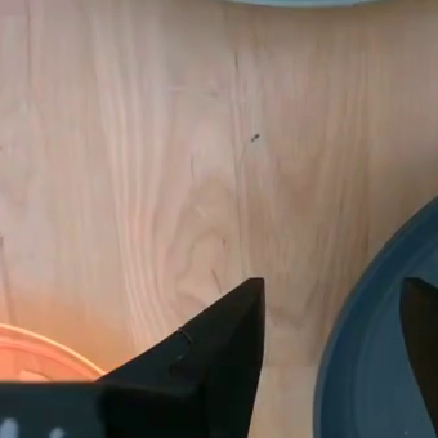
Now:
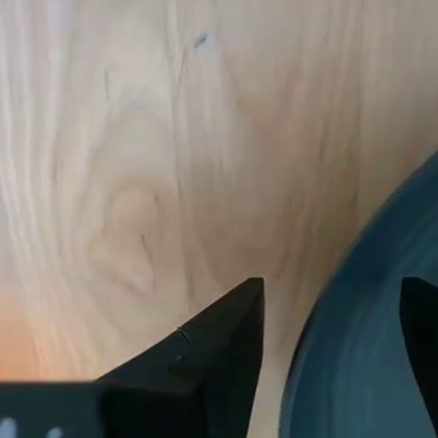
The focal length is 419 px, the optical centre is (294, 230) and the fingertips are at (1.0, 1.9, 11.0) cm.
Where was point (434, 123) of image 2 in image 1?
[423, 182]
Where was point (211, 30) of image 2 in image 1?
[262, 130]
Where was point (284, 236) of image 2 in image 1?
[314, 269]
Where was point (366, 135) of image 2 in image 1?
[372, 195]
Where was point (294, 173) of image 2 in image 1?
[321, 223]
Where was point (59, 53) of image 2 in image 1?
[161, 152]
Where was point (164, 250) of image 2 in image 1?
[228, 280]
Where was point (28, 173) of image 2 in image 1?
[137, 230]
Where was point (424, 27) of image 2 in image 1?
[410, 119]
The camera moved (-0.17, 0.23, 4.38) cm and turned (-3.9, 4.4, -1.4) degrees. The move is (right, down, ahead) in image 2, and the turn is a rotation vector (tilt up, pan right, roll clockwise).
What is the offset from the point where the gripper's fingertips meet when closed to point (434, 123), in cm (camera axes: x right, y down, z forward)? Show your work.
Match in image 1: (423, 182)
Lens distortion: small
With the camera's turn undone = (423, 182) rotated by (3.9, -4.4, 1.4) degrees = (391, 157)
Parallax in x = 391 - 434 = -43 px
Pixels from centre = 391 - 294 = 97 px
Depth = (focal length × move right - pixels from centre × move ahead) / parallax = (419 × (-0.17) - 97 × 4.38) / (-43) = (-71.23 - 424.86) / (-43) = -496.09 / (-43) = 11.5 cm
Right of the camera = (x - centre x) × depth / focal length = (434 - 294) × 11.5 / 419 = 3.8 cm
Down from the camera = (y - centre y) × depth / focal length = (123 - 230) × 11.5 / 419 = -2.9 cm
Offset = (right, down, depth) - fingertips = (3.8, -2.9, 11.5) - (1.0, 1.9, 11.0) = (2.8, -4.8, 0.5) cm
If I closed now, would that point be between the fingertips? no
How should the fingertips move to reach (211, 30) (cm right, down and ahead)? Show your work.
Match in image 1: (262, 130)
Lens distortion: small
With the camera's turn undone = (262, 130) rotated by (3.9, -4.4, 1.4) degrees = (231, 97)
Parallax in y = 97 - 30 = 67 px
Pixels from centre = 97 - 230 = -133 px
Depth = (focal length × move down - pixels from centre × move ahead) / parallax = (419 × 0.23 - (-133) × 4.38) / 67 = (96.37 - (-582.54)) / 67 = 678.91 / 67 = 10.1 cm
Right of the camera = (x - centre x) × depth / focal length = (211 - 294) × 10.1 / 419 = -2.0 cm
Down from the camera = (y - centre y) × depth / focal length = (30 - 230) × 10.1 / 419 = -4.8 cm
Offset = (right, down, depth) - fingertips = (-2.0, -4.8, 10.1) - (1.0, 1.9, 11.0) = (-3.0, -6.7, -0.9) cm
If I closed now, would that point be between the fingertips? no
